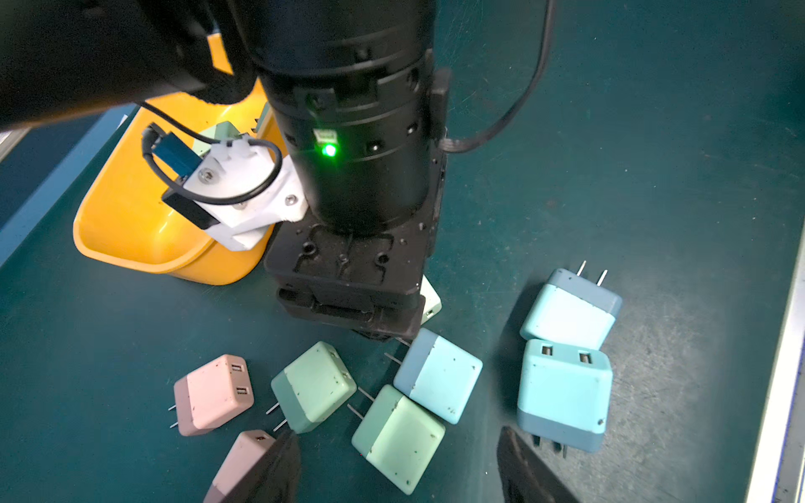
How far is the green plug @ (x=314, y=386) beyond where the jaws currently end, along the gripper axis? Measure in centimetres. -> 6.8
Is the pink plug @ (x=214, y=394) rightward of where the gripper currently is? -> No
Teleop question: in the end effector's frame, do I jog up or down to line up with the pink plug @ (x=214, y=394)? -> down
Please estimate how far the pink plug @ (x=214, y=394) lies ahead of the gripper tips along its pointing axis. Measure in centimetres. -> 7.6
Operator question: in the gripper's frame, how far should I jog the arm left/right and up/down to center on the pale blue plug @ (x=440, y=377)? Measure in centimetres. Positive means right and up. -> [+2.5, -4.4]
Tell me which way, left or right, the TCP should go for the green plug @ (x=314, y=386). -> left
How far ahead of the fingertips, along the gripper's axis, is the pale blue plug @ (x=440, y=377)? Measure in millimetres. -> 60
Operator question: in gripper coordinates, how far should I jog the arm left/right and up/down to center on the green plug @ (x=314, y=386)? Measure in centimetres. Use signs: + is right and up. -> [-5.4, -6.0]
